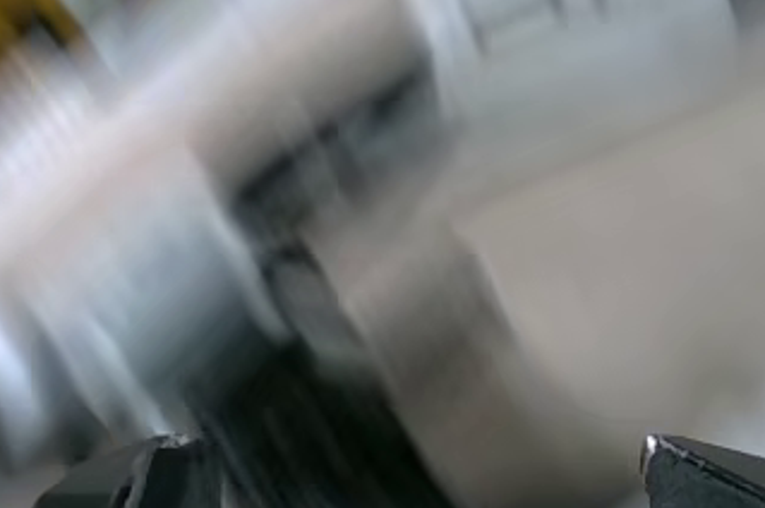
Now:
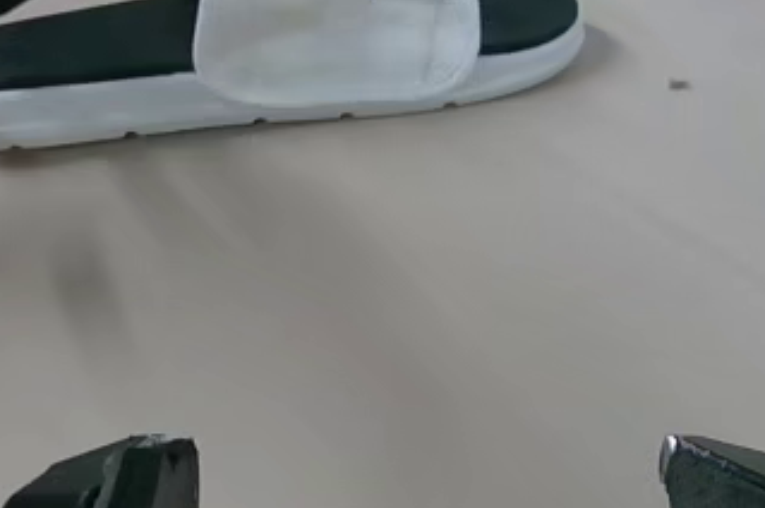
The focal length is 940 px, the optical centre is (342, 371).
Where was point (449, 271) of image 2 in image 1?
[736, 209]
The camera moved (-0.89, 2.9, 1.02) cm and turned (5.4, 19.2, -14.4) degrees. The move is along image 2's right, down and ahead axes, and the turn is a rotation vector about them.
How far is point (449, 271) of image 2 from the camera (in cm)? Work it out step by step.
Match in image 1: (736, 209)
Lens distortion: small
Without the rotation = (736, 209) rotated by (-5.4, -19.2, 14.4) degrees = (416, 364)
Disparity in y = 364 − 271 = 93 px
Pixels from centre = 364 − 371 = -7 px
Depth = (focal length × move down − pixels from centre × move ahead) / disparity = (940 × 2.9 − (-7) × 1.02) / 93 = (2726 − (-7.14)) / 93 = 2733.14 / 93 = 29.4 cm
